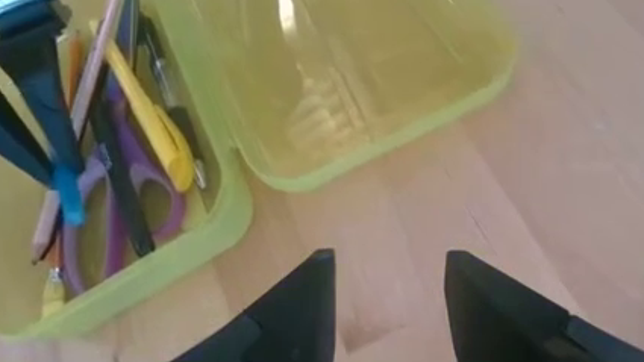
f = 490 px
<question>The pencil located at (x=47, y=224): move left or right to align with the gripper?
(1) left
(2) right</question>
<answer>2</answer>
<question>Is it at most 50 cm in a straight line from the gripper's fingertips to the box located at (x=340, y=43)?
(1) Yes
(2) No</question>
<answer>1</answer>
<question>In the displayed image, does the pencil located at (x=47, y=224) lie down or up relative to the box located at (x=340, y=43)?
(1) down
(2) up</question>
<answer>1</answer>
